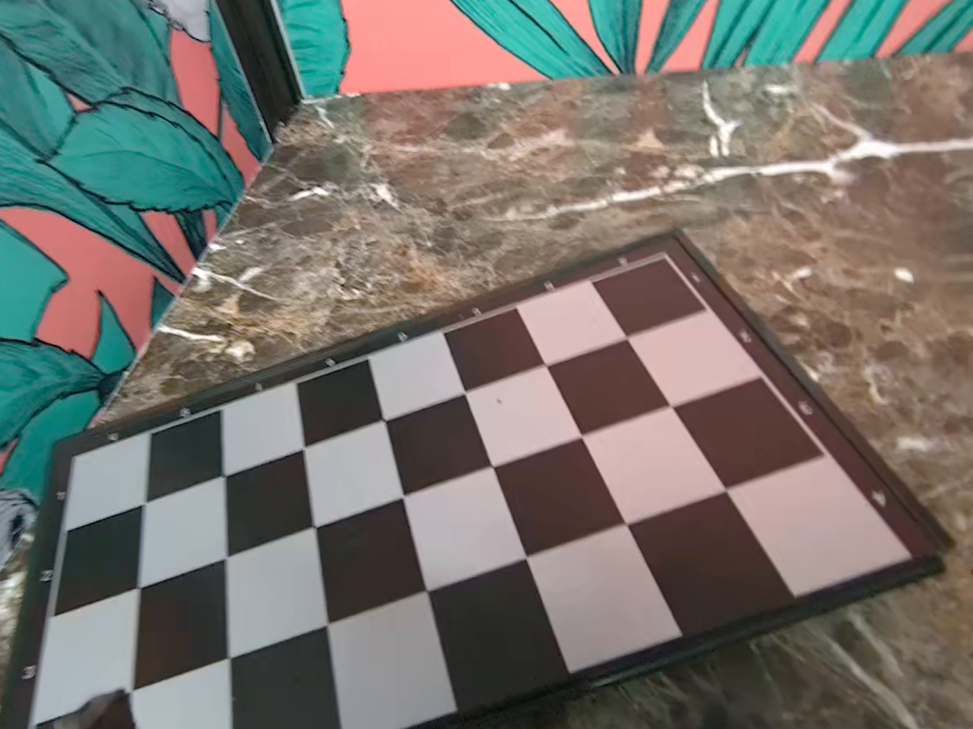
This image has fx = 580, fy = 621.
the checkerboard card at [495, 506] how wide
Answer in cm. 13.7 cm
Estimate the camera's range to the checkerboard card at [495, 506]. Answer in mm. 187 mm
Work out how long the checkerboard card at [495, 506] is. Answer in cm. 27.5 cm
